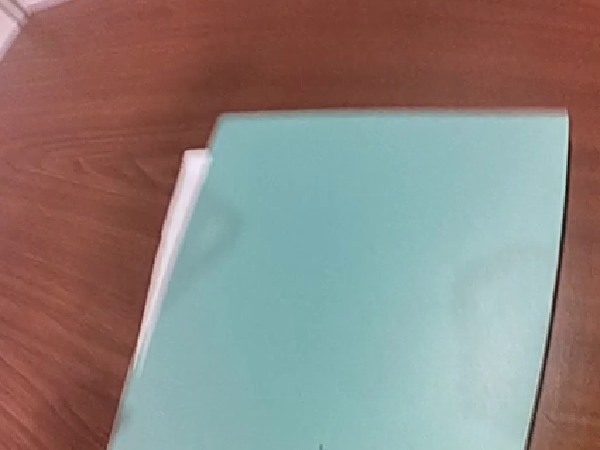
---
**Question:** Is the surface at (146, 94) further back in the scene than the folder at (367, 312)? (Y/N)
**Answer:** Y.

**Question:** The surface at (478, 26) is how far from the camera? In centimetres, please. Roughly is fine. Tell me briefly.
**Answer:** 29 centimeters, roughly.

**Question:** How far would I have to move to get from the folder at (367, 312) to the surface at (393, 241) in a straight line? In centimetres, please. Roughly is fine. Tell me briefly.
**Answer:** Close to 4 centimeters.

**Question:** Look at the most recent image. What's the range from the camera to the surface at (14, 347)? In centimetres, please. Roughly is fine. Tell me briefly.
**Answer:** Looks like 36 centimeters.

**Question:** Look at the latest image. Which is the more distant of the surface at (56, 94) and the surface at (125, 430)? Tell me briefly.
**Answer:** The surface at (56, 94) is the more distant one.

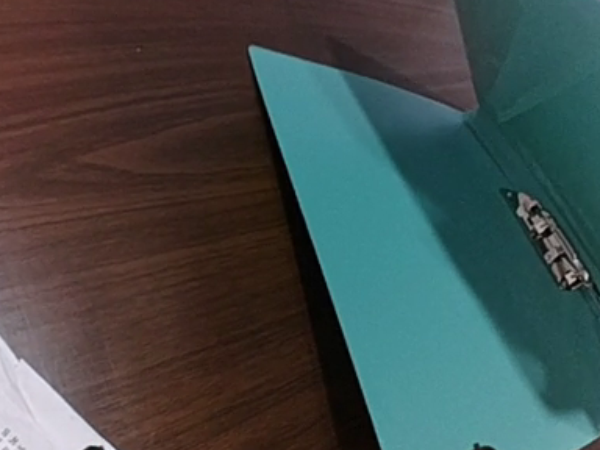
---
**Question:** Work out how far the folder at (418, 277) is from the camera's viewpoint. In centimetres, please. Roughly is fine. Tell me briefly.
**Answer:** It's about 31 centimeters away.

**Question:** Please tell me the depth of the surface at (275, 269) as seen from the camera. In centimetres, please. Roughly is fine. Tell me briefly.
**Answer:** It's roughly 27 centimeters from the lens.

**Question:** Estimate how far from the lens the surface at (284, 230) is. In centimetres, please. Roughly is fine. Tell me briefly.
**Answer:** About 29 centimeters.

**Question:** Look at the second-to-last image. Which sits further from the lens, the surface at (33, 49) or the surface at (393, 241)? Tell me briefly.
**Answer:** The surface at (33, 49) lies farther out.

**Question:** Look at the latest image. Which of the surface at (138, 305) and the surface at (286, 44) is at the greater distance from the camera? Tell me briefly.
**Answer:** The surface at (286, 44), by depth.

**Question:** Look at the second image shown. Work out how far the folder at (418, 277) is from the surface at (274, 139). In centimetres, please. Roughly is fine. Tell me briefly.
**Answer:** 12 centimeters

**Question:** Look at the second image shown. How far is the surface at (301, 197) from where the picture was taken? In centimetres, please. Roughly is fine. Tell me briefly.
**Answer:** It's roughly 30 centimeters from the lens.

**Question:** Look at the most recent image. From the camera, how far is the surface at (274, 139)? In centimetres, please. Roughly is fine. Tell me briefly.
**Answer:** Maybe 32 centimeters.

